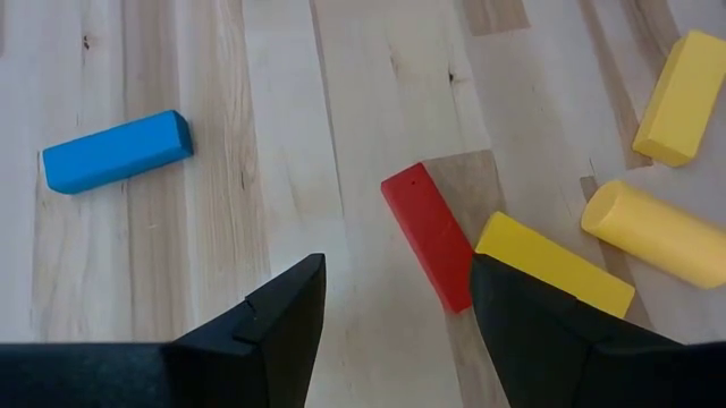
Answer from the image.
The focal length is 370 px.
Is moving the gripper left a move away from the red block at (429, 235)? -> yep
Is the yellow block at (555, 270) to the right or left of the gripper in the image? -> right
gripper moves left: farther from the yellow cylinder at (652, 232)? -> yep
